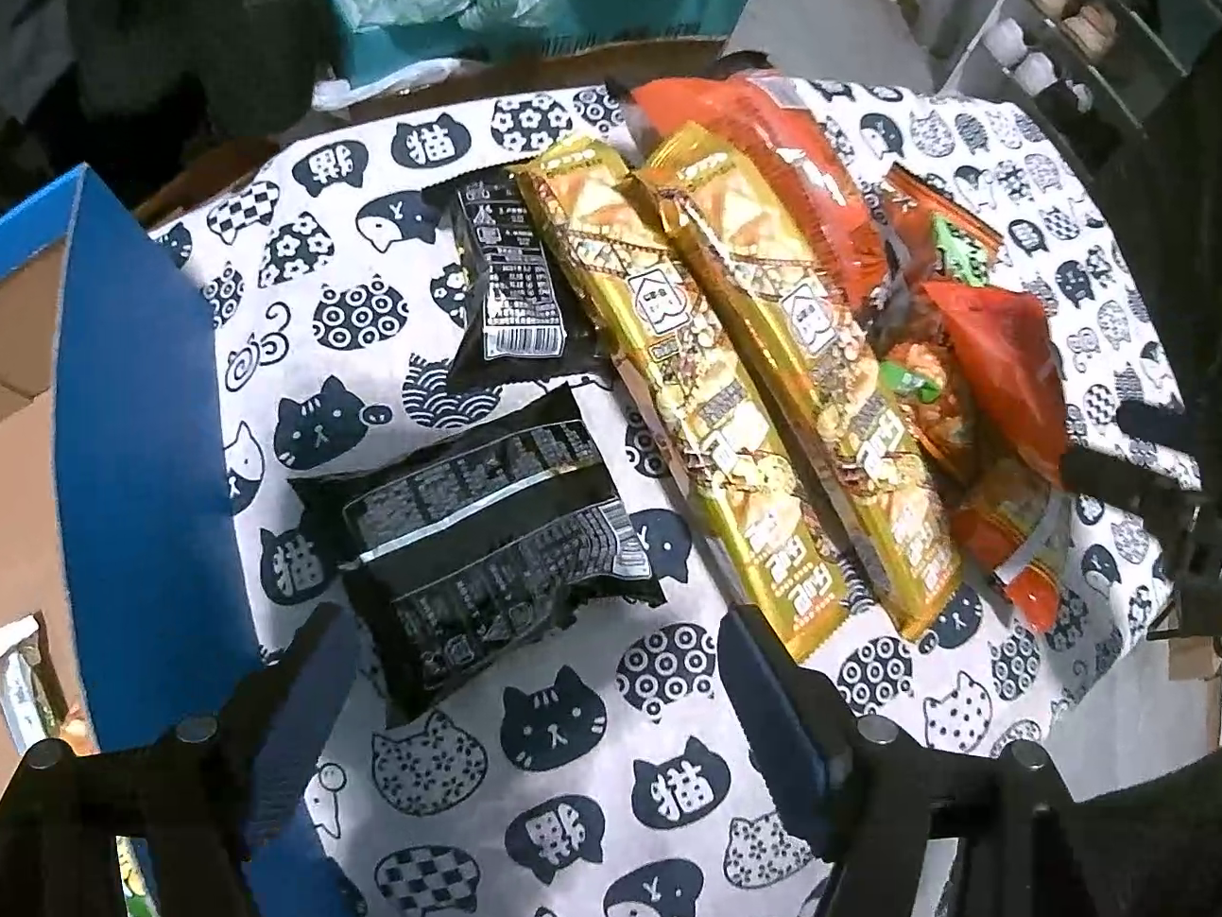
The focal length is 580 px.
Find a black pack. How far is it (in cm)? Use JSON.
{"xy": [483, 538], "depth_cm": 18.0}
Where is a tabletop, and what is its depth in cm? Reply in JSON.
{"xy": [540, 812], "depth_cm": 18.0}
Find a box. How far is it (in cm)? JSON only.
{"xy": [143, 424], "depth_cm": 15.4}
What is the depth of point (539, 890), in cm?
16.8
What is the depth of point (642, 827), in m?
0.18
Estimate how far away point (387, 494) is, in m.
0.18
